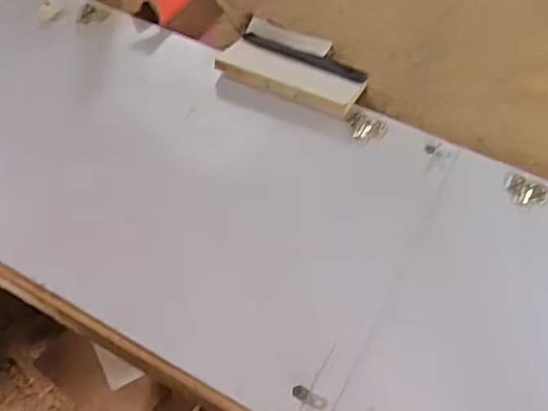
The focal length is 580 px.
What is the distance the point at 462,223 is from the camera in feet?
2.585

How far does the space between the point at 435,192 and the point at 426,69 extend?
0.967 feet

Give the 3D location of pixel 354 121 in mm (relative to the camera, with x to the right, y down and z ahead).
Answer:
(116, -122, 848)

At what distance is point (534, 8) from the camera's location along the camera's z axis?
3.599ft

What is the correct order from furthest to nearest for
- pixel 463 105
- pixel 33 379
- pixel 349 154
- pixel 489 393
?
pixel 33 379
pixel 463 105
pixel 349 154
pixel 489 393

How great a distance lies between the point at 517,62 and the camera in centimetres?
101.5

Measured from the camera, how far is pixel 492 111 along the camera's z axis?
3.110ft

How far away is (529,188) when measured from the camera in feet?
2.598

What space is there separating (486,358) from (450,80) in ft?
1.533

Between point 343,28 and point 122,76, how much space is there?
39.2cm

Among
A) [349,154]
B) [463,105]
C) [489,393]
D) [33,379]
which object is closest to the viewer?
[489,393]

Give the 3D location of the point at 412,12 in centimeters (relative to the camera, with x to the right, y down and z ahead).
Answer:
(25.4, -35.5, 108.1)

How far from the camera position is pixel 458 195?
31.28 inches

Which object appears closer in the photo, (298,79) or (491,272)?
(491,272)

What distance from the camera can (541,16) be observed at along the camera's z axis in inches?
42.47

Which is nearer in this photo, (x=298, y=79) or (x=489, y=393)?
(x=489, y=393)

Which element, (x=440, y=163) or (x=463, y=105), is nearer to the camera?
(x=440, y=163)

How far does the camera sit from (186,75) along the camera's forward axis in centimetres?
89.4

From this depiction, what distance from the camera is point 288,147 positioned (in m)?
0.864

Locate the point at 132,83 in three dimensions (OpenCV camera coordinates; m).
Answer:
(-0.219, -0.189, 0.895)

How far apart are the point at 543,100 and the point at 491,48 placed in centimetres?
14.1

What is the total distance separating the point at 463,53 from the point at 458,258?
0.424m

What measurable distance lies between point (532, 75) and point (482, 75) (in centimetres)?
8.1
